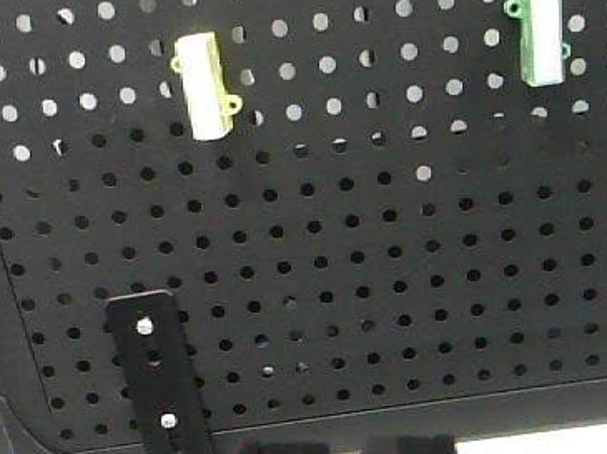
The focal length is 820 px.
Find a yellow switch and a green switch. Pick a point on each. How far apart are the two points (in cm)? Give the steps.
Yellow switch: pixel (207, 85), depth ≈ 30.9 cm
Green switch: pixel (542, 25), depth ≈ 29.9 cm
Gap across the image ≈ 12.5 cm
Depth gap = 30.9 − 29.9 = 1.0 cm
Straight-line distance = √(gap across the image² + depth gap²) = √(12.5² + 1.0²) = 12.5 cm
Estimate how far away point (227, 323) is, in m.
0.358
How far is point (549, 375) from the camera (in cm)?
36.5
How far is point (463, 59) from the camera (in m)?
0.320
